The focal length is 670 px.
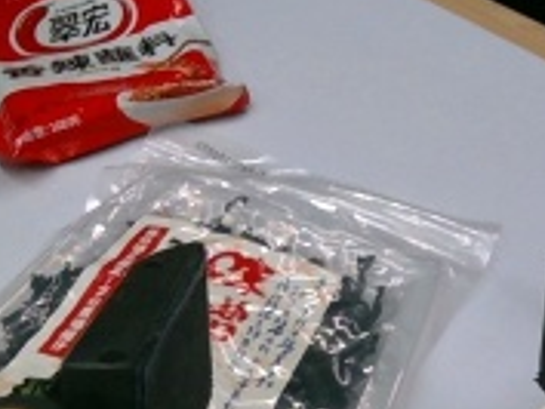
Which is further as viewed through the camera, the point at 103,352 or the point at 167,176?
the point at 167,176

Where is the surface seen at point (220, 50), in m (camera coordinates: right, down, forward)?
(-0.035, -0.105, 0.468)

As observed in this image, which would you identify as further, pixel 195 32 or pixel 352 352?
pixel 195 32

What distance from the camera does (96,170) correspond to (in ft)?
1.221

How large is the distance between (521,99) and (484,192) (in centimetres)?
9.8

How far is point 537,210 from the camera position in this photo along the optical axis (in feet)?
1.115

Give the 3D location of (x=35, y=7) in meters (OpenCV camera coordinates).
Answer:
(-0.165, -0.138, 0.490)

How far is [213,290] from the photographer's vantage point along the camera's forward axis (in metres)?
0.277

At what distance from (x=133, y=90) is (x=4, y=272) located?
5.15 inches

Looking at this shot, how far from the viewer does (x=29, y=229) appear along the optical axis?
1.114ft

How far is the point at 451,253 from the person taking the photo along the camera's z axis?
0.311m

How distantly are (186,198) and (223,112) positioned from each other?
0.095 metres

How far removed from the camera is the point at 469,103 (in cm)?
41.4

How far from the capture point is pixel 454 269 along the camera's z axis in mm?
304

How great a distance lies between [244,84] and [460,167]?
5.86 inches

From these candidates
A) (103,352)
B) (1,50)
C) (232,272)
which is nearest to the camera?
(103,352)

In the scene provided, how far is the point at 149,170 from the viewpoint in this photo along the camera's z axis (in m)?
0.351

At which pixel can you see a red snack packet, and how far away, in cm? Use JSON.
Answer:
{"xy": [84, 35], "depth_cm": 47.7}
